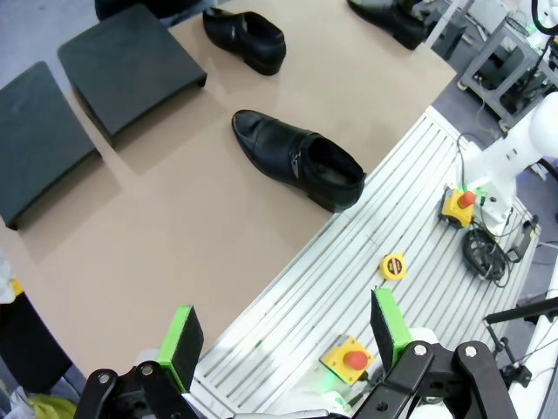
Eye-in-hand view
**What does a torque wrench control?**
How tightly a fastener is turned

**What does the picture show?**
A robot gripper with green-padded fingers is above a tan tabletop holding black shoes and dark flat-topped stands, next to a slatted metal surface with red and yellow buttons.

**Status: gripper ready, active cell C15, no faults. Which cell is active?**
The active cell is C15.

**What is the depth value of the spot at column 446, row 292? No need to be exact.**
0.71 m

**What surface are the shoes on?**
They are on a plain tan tabletop.

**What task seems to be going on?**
The robot seems to be handling or arranging black shoes.

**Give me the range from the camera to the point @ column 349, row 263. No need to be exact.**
0.69 m

